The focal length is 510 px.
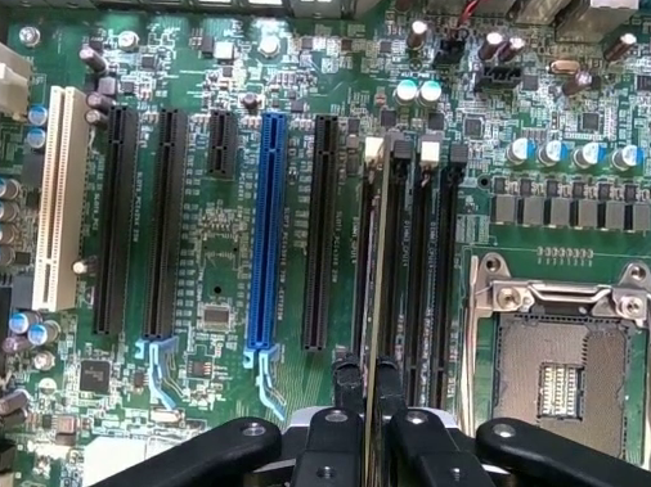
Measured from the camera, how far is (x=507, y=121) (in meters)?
0.200

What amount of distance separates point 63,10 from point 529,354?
23.4 centimetres

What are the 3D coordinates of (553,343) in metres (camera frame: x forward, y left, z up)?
(0.195, -0.088, -0.039)

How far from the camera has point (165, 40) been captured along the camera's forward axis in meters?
0.206

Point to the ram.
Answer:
(367, 477)

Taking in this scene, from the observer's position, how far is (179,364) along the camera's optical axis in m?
0.202

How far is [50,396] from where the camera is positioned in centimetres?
20.4

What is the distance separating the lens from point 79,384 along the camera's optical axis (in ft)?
0.663

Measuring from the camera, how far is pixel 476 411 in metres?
0.196

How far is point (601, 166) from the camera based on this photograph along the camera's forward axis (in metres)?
0.198

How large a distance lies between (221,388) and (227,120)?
0.106 metres

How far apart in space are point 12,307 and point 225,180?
10.1 centimetres

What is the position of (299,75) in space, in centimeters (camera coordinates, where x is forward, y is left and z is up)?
(20.4, 1.1, 6.8)

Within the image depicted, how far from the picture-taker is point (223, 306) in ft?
0.663

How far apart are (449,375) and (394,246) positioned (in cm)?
5.4
